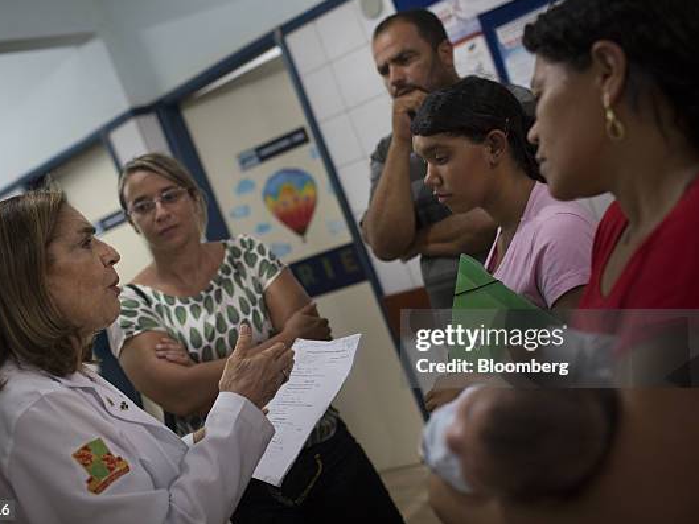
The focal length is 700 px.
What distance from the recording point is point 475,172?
136cm

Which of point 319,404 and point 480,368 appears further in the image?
point 319,404

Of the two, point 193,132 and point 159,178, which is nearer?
point 159,178

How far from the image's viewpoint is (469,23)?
9.65 ft

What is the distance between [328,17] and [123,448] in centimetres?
263

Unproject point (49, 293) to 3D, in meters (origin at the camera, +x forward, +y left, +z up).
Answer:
(1.32, 0.57, -0.06)

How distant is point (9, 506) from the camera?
1149mm

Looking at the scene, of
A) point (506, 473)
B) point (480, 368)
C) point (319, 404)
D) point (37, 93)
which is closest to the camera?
point (506, 473)

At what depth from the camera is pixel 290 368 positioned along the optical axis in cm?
149

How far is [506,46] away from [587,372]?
251cm

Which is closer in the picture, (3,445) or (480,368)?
(480,368)

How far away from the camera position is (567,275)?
1096mm

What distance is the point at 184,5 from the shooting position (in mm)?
3888

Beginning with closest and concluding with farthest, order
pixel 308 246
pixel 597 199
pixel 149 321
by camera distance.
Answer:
pixel 149 321 < pixel 597 199 < pixel 308 246

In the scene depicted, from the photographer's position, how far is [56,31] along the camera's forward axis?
4.00m

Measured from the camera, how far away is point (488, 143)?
1.36m

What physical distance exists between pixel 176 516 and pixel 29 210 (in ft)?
2.08

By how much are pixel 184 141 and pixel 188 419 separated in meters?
2.77

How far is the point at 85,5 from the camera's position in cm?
422

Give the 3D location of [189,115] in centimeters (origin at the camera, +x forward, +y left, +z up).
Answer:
(429, 99, 91)

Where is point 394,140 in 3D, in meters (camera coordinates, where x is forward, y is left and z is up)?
(2.09, -0.13, 0.36)

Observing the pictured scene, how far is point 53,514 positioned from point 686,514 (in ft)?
3.11

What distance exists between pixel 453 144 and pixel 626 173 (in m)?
0.63
